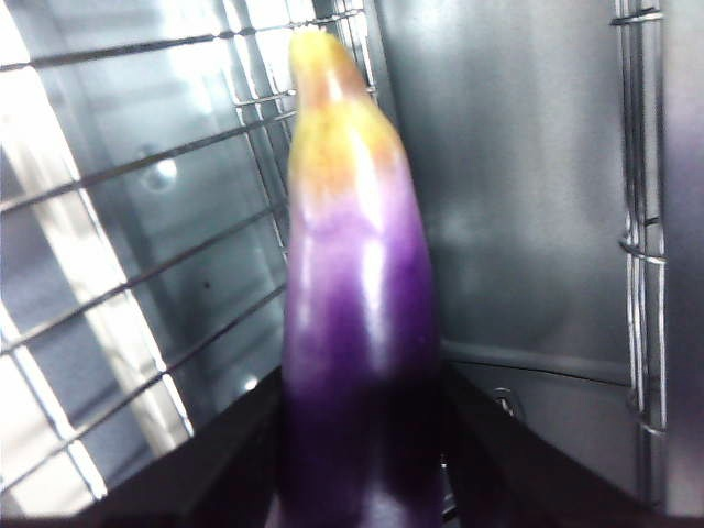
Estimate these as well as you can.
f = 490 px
Query: What's the camera's distance to the eggplant near (352, 319)?
Result: 91mm
Query: Camera distance of the surface at (479, 190)?
Result: 255mm
Query: How far off is the surface at (289, 484) from whoever took this picture?
Result: 95mm
Query: Depth of the surface at (483, 22) from the viewer?
Result: 223mm
